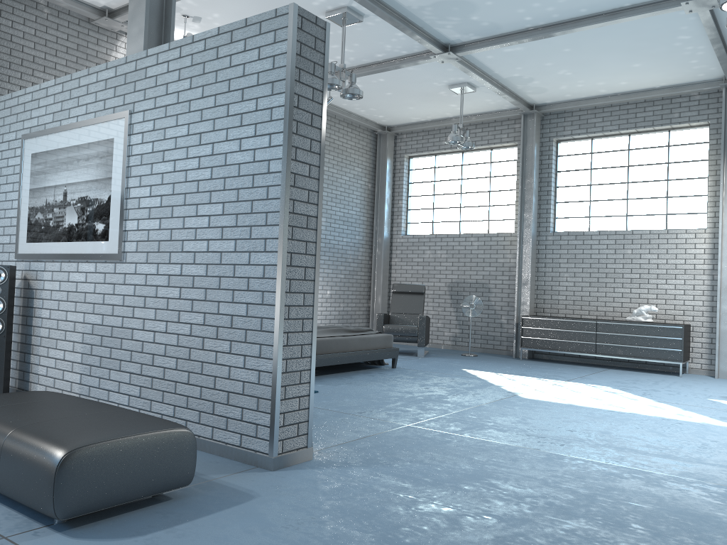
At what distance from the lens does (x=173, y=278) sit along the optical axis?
12.7 ft

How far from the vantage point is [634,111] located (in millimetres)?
9293

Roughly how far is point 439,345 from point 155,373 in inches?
299

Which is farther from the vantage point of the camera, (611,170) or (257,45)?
(611,170)

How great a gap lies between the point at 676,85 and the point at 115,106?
25.0 feet

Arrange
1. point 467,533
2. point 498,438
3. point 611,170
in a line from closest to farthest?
point 467,533 → point 498,438 → point 611,170

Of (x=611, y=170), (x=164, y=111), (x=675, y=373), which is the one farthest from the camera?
(x=611, y=170)

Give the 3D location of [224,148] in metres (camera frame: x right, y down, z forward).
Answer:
(-0.81, -0.72, 3.66)

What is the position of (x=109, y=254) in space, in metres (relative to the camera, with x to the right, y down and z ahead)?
(-1.72, -0.12, 4.28)

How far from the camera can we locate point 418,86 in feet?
30.5

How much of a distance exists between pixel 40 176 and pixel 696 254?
26.6ft

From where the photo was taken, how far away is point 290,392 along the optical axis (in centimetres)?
342

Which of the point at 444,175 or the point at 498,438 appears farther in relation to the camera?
the point at 444,175

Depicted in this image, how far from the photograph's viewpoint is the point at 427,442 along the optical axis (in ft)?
13.4

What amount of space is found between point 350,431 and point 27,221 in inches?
120

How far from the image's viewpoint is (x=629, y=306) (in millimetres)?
9208

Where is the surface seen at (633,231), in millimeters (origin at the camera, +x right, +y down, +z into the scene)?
(3958, -598, 9224)

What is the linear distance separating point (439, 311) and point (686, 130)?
15.6 ft

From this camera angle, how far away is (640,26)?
6.94 m

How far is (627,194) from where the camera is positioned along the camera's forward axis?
9468 millimetres

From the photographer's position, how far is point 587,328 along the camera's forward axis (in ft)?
29.6

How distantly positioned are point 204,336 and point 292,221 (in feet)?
2.96

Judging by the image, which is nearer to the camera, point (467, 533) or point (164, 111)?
point (467, 533)
